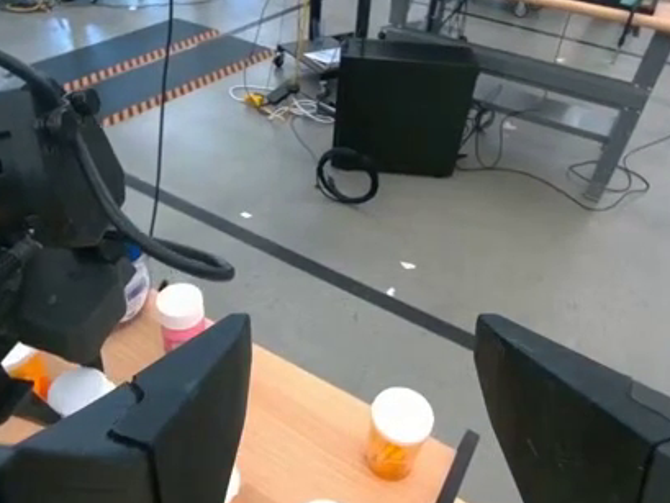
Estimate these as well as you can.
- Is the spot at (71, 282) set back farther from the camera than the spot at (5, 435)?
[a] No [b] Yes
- [a] No
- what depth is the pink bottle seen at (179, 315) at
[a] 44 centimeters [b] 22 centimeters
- [a] 44 centimeters
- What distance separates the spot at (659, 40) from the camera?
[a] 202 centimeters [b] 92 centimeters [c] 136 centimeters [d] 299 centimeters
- [a] 202 centimeters
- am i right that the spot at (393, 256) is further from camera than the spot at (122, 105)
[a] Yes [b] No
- [b] No
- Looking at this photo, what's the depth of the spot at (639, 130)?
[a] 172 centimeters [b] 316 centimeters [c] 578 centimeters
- [b] 316 centimeters
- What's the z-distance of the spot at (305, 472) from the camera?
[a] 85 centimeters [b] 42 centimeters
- [b] 42 centimeters
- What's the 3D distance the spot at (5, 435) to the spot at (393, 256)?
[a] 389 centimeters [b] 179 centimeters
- [b] 179 centimeters
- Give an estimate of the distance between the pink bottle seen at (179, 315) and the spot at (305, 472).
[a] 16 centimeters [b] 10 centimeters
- [a] 16 centimeters
